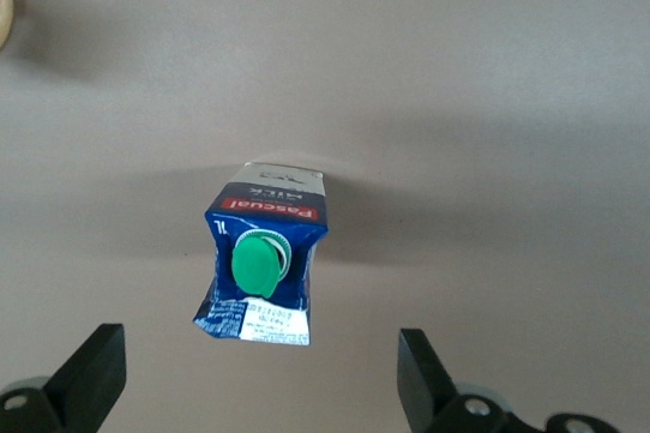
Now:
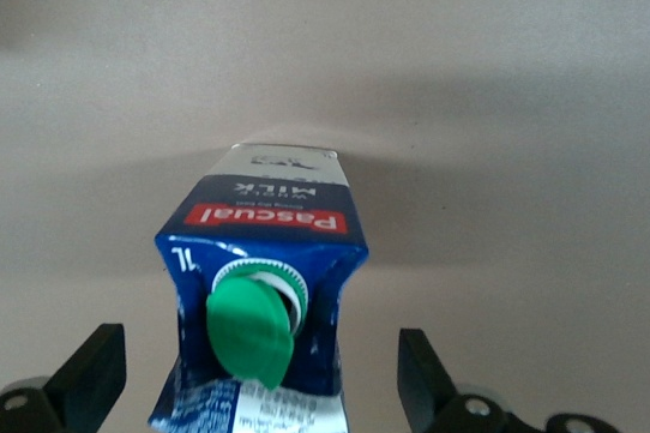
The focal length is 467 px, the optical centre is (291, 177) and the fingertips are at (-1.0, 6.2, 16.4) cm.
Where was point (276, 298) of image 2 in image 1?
[273, 250]
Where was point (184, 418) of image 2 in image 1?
[214, 318]
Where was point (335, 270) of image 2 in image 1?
[308, 239]
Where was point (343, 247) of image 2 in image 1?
[314, 227]
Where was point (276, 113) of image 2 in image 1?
[279, 142]
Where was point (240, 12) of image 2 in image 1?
[258, 66]
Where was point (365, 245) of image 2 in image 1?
[326, 226]
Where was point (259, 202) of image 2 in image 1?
[265, 199]
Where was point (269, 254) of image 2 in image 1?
[270, 228]
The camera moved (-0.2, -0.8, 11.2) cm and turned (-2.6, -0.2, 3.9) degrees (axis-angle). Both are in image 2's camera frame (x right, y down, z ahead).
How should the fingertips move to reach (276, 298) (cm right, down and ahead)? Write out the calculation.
Match in image 1: (273, 250)
Lens distortion: small
Corrected for the turn = (273, 250) rotated by (2.6, 0.2, -3.9) degrees = (279, 229)
Disparity in y = 229 - 298 = -69 px
Pixels from centre = 229 - 177 = 52 px
Depth = (focal length * move down - pixels from centre * move ahead) / disparity = (467 * (-0.8) - 52 * 11.2) / (-69) = (-373.6 - 582.4) / (-69) = -956 / (-69) = 13.9 cm
Right of the camera = (x - centre x) * depth / focal length = (276 - 291) * 13.9 / 467 = -0.4 cm
Down from the camera = (y - centre y) * depth / focal length = (298 - 177) * 13.9 / 467 = 3.6 cm
Offset = (right, down, depth) - fingertips = (-0.4, 3.6, 13.9) - (-1.0, 6.2, 16.4) = (0.6, -2.6, -2.5) cm
Between the fingers? no
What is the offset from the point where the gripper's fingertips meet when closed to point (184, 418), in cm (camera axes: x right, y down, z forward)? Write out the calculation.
Match in image 1: (214, 318)
Lens distortion: small
Corrected for the turn = (214, 318) rotated by (2.6, 0.2, -3.9) degrees = (226, 300)
Disparity in y = 300 - 418 = -118 px
Pixels from centre = 300 - 177 = 123 px
Depth = (focal length * move down - pixels from centre * move ahead) / disparity = (467 * (-0.8) - 123 * 11.2) / (-118) = (-373.6 - 1377.6) / (-118) = -1751.2 / (-118) = 14.8 cm
Right of the camera = (x - centre x) * depth / focal length = (184 - 291) * 14.8 / 467 = -3.4 cm
Down from the camera = (y - centre y) * depth / focal length = (418 - 177) * 14.8 / 467 = 7.6 cm
Offset = (right, down, depth) - fingertips = (-3.4, 7.6, 14.8) - (-1.0, 6.2, 16.4) = (-2.4, 1.4, -1.6) cm
Between the fingers? maybe
